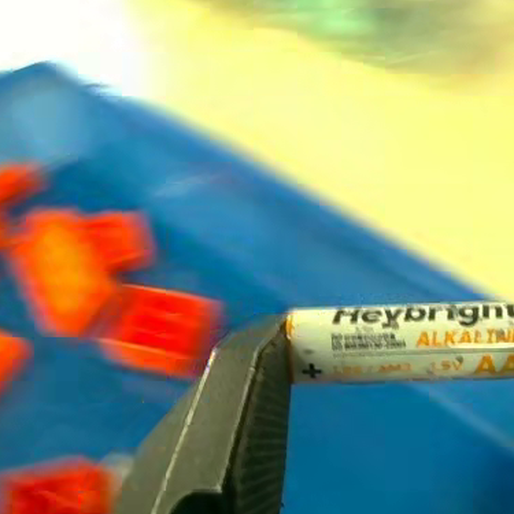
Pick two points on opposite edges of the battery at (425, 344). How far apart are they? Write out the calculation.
Real size ≈ 1.2 cm
Edge pixels: (424, 304), (426, 378)
Size in the image = sqrt((426 - 424)^2 + (378 - 304)^2) = 74 px
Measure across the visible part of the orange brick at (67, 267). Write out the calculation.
Real size ≈ 3.3 cm
Edge pixels: (23, 290), (96, 253)
Size in the image = sqrt((96 - 23)^2 + (290 - 253)^2) = 82 px
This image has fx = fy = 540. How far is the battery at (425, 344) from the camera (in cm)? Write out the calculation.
Depth = focal length * real size / size in the image = 540 * 1.2 / 74 = 8.8 cm
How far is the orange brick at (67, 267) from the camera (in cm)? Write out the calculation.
Depth = focal length * real size / size in the image = 540 * 3.3 / 82 = 21.7 cm
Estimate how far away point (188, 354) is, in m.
0.202
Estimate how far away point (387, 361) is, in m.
0.090
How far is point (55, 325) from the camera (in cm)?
21.7
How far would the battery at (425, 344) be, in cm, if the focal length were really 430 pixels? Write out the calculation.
Depth = focal length * real size / size in the image = 430 * 1.2 / 74 = 7.0 cm
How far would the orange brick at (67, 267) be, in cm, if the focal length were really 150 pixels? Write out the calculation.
Depth = focal length * real size / size in the image = 150 * 3.3 / 82 = 6.0 cm
